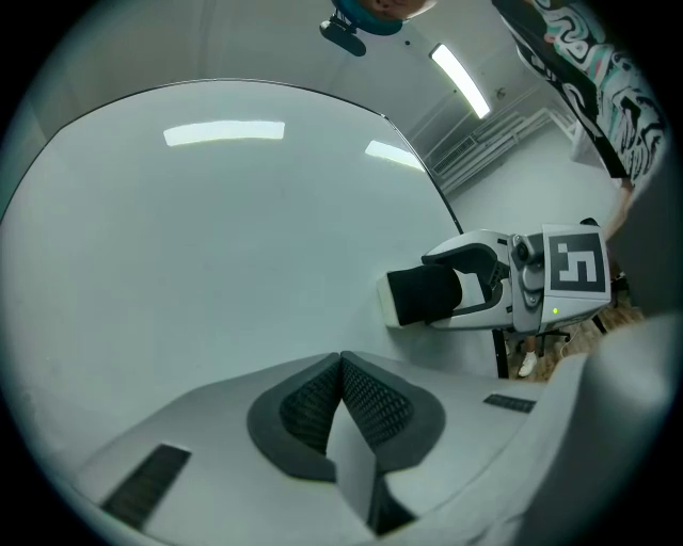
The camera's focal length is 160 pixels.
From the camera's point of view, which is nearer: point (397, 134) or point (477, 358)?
point (477, 358)
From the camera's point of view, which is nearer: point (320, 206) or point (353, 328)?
point (353, 328)
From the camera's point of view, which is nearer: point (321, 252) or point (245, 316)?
point (245, 316)
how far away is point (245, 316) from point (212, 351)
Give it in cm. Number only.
3.7
